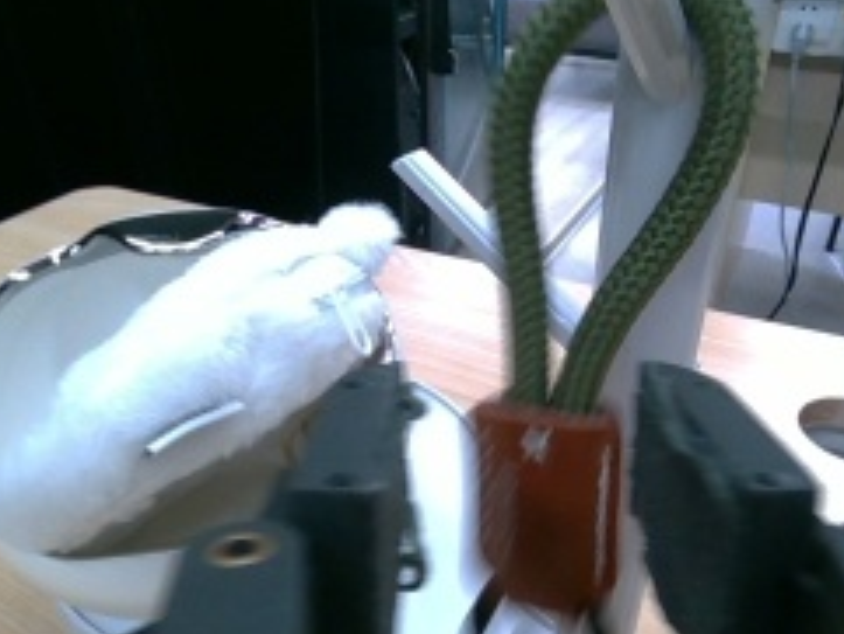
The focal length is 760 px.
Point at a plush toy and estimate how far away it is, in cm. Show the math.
Location: (232, 348)
Edge pixels: (142, 306), (247, 450)
Span in pixels = sqrt((247 - 142)^2 + (450 - 306)^2) = 178 px
Real span: about 4.1 cm
Depth = focal length * real span / span in pixels = 760 * 4.1 / 178 = 17.5 cm
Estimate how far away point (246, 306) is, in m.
0.180
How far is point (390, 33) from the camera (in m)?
1.303
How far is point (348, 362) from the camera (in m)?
0.199
